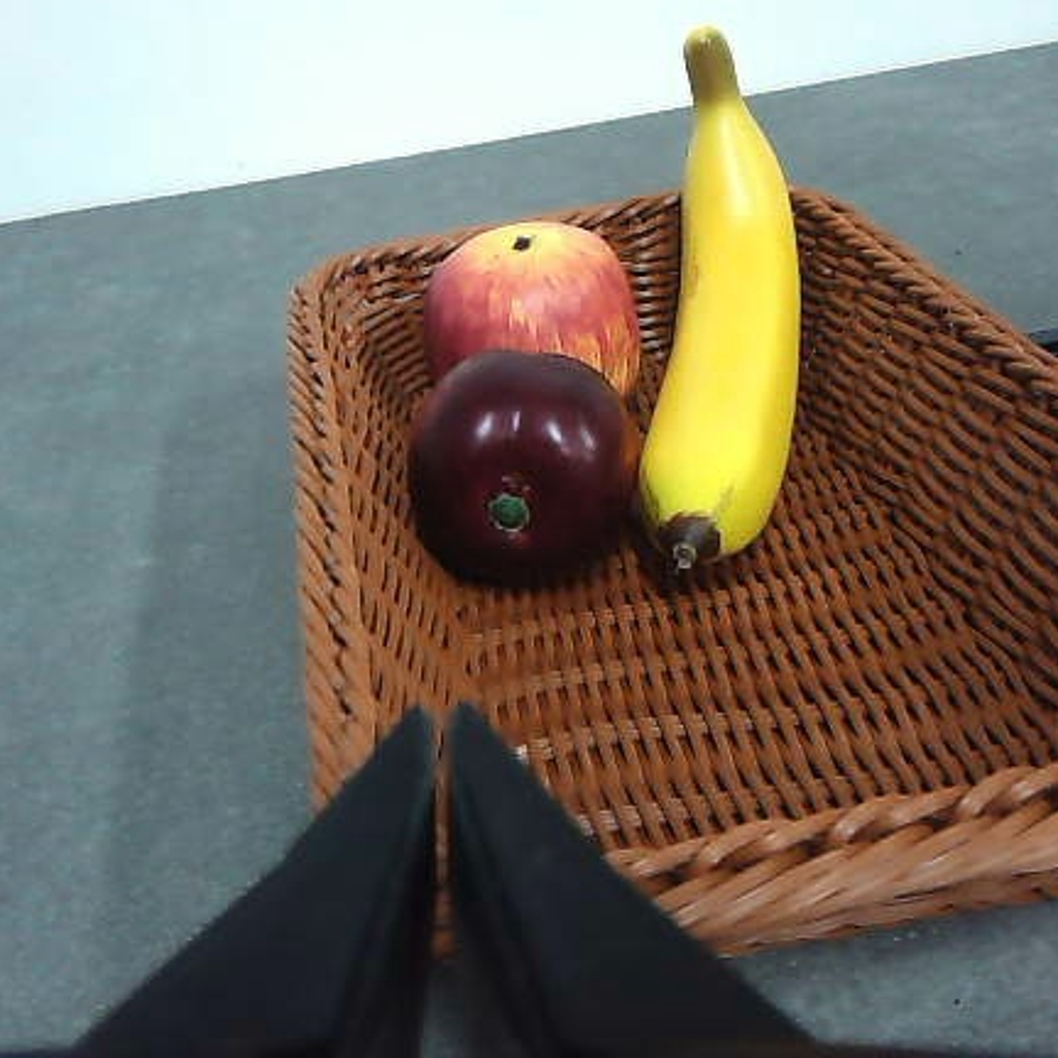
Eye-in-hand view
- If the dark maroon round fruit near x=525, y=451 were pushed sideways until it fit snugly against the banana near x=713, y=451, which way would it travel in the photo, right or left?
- right
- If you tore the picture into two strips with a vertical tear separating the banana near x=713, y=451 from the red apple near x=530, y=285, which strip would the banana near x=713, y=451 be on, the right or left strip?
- right
